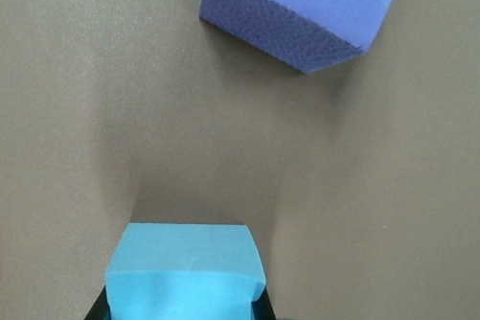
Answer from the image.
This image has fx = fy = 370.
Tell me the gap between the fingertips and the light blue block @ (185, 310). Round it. The light blue block @ (185, 310) is located 4 centimeters from the end effector's fingertips.
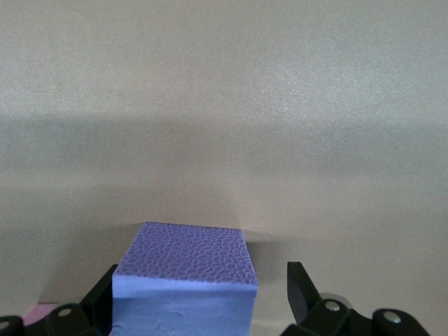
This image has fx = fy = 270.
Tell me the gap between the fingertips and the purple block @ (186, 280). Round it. The purple block @ (186, 280) is located 5 centimeters from the end effector's fingertips.
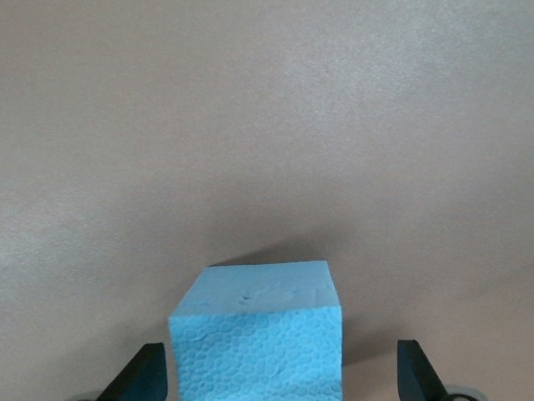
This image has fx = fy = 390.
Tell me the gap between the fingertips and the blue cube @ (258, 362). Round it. The blue cube @ (258, 362) is located 3 centimeters from the end effector's fingertips.
